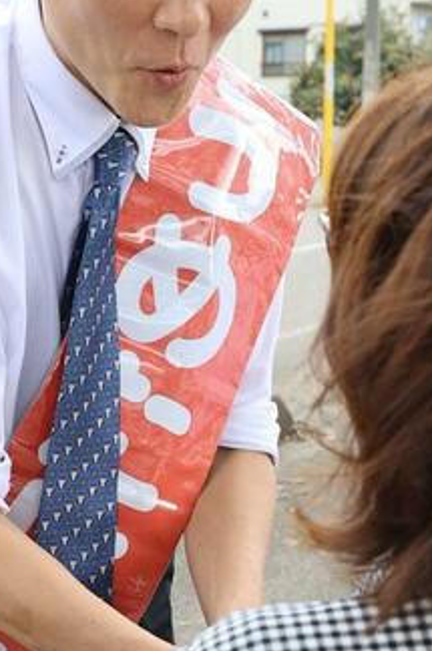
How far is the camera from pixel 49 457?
4.16 feet

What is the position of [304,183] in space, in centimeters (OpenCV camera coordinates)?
(13, -20, 156)

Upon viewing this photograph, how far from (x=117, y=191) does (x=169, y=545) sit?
0.44m

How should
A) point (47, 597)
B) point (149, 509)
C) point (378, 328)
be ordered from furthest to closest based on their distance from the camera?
point (149, 509), point (47, 597), point (378, 328)

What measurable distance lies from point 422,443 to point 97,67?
0.68 metres

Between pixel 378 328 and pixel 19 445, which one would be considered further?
pixel 19 445

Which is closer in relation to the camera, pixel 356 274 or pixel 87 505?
pixel 356 274

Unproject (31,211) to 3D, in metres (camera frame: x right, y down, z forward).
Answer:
(-0.21, -0.13, 1.27)

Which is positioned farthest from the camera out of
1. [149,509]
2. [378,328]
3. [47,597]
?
[149,509]

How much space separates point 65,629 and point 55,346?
0.34m

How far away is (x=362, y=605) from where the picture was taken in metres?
0.79

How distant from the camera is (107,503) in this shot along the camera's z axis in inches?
51.1

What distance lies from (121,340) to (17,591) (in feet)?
1.09

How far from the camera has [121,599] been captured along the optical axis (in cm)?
137

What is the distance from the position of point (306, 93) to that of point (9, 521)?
22394 millimetres

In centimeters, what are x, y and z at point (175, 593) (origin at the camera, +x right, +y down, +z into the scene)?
(-12, 82, 339)

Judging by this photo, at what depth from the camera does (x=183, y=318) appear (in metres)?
1.38

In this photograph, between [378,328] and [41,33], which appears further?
[41,33]

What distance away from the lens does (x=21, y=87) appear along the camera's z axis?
49.6 inches

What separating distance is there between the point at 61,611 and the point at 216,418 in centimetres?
34

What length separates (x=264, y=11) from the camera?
2838cm

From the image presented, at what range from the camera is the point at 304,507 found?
0.94 m

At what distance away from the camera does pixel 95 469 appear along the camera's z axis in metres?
1.29
